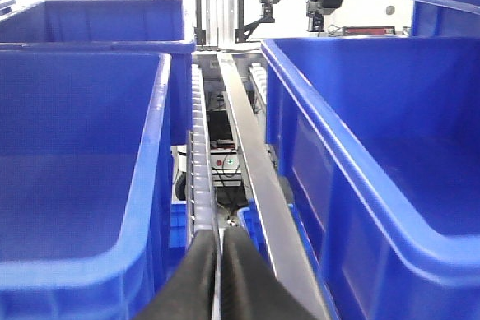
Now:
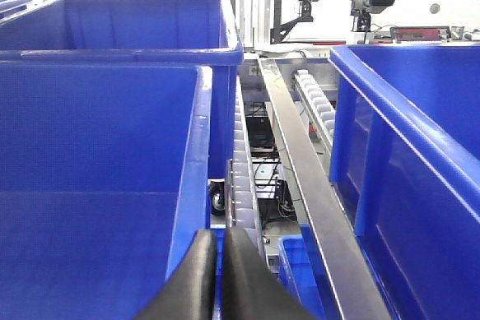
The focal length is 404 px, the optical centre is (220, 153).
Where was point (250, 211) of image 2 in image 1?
[204, 167]
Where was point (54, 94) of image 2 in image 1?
[48, 76]
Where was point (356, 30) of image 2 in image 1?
[311, 29]
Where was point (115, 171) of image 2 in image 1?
[97, 138]
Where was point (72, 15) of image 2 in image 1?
[52, 15]
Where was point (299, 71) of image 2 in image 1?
[253, 65]
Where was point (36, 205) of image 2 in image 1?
[34, 165]
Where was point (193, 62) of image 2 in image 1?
[157, 50]
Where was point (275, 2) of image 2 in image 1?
[238, 4]
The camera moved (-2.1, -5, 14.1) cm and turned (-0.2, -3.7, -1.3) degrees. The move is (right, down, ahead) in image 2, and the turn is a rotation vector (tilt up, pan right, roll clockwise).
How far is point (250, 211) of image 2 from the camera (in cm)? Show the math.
Same point in image 1: (204, 167)
Lens distortion: small
Without the rotation = (204, 167) rotated by (0.2, 3.7, 1.3) degrees = (230, 166)
Parallax in y = 166 − 211 = -45 px
Pixels from centre = 166 − 153 = 13 px
Depth = (focal length × move down − pixels from centre × move ahead) ÷ parallax = (404 × (-5) − 13 × 14.1) ÷ (-45) = (-2020 − 183.3) ÷ (-45) = -2203.3 ÷ (-45) = 49.0 cm
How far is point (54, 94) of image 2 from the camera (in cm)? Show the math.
Same point in image 1: (48, 76)
Lens distortion: small
Without the rotation = (48, 76) rotated by (0.2, 3.7, 1.3) degrees = (80, 73)
Parallax in x = 80 − 54 = 26 px
Pixels from centre = 80 − 220 = -140 px
Depth = (focal length × move right − pixels from centre × move ahead) ÷ parallax = (404 × (-2.1) − (-140) × 14.1) ÷ 26 = (-848.4 − (-1974)) ÷ 26 = 1125.6 ÷ 26 = 43.3 cm
